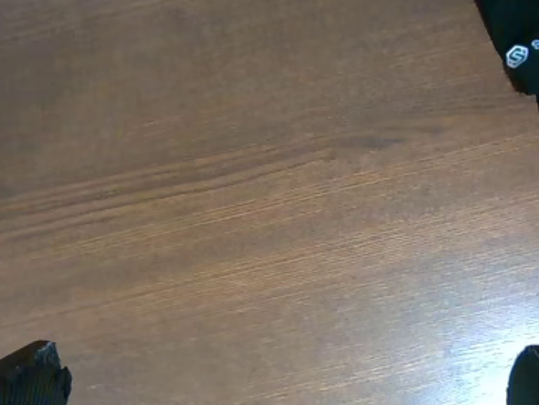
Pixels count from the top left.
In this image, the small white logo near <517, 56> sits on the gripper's right.
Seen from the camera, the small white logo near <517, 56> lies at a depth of 41.0 cm.
